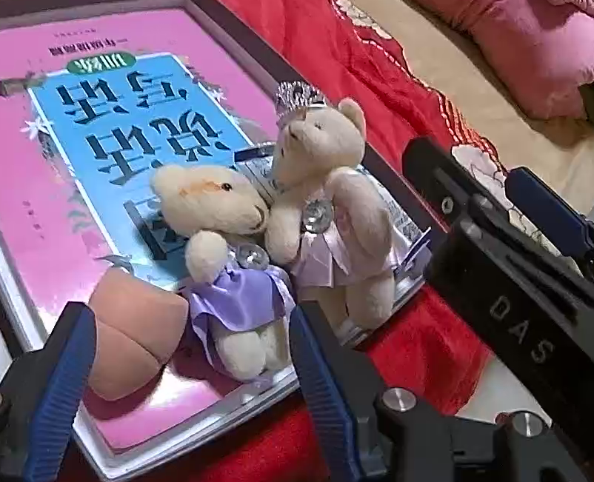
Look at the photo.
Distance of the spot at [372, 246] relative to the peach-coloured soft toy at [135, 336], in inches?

4.0 inches

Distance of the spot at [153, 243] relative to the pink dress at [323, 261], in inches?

3.3 inches

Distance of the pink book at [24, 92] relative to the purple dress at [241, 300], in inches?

7.4 inches

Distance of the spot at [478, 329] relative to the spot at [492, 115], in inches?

17.4 inches

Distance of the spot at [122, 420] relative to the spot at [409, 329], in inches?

6.2 inches

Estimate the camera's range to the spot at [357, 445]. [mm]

Depth: 75 millimeters.

